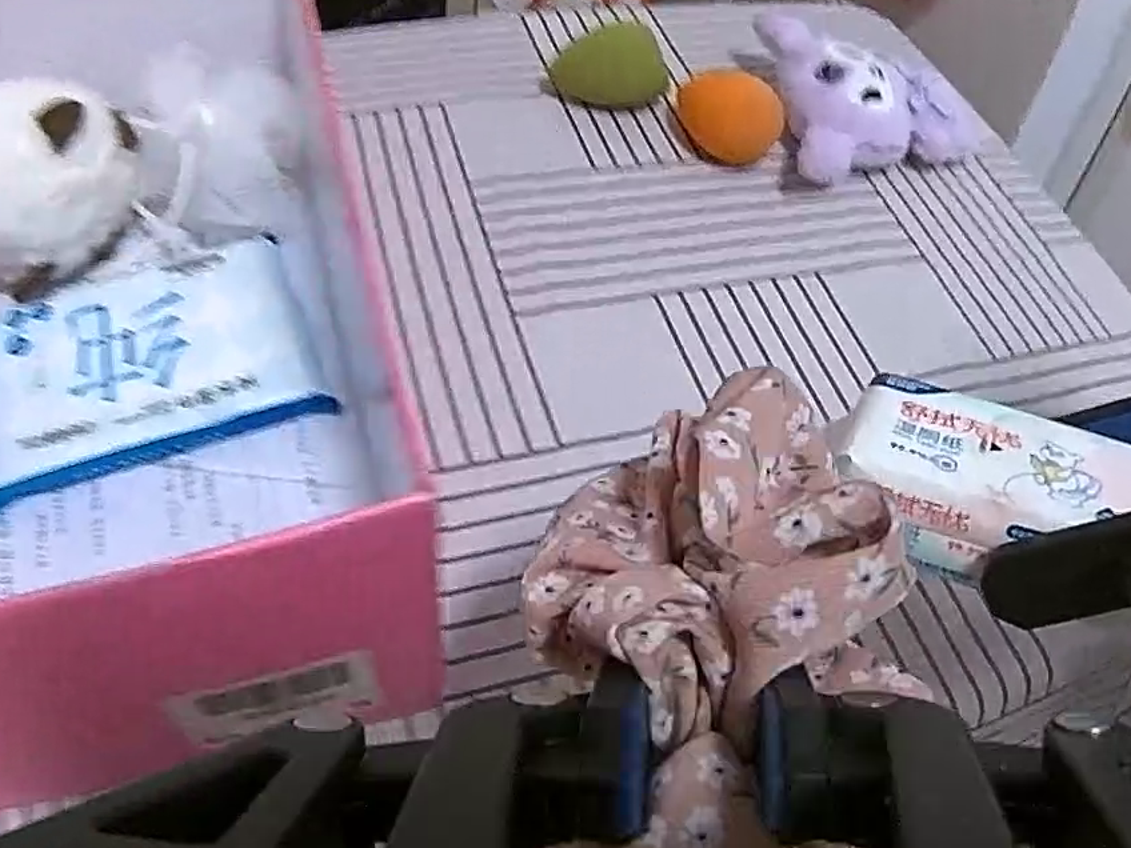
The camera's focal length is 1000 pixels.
<question>To head to the pink box at pixel (58, 691), should the green soft ball at pixel (614, 64) move down or up in the image?</question>
<answer>down</answer>
<question>In relation to the pink box at pixel (58, 691), is the orange soft ball at pixel (732, 112) right or left in the image?</question>
<answer>right</answer>
<question>Is the green soft ball at pixel (614, 64) wider than a width of 32 mm?</question>
<answer>yes</answer>
<question>The green soft ball at pixel (614, 64) is the destination. Which way should the pink box at pixel (58, 691) be pushed: left or right?</question>
<answer>right</answer>
<question>Against the pink box at pixel (58, 691), is the pink floral cloth at pixel (718, 564) positioned right or left in this shot?</question>
<answer>right</answer>
<question>If a person carried the orange soft ball at pixel (732, 112) to the pink box at pixel (58, 691), would they be moving it farther from the camera or closer to the camera?</question>
<answer>closer</answer>
<question>Imagine the robot picked up the pink box at pixel (58, 691) and placed it at the green soft ball at pixel (614, 64). Would it have moved the object closer to the camera or farther from the camera?</question>
<answer>farther</answer>
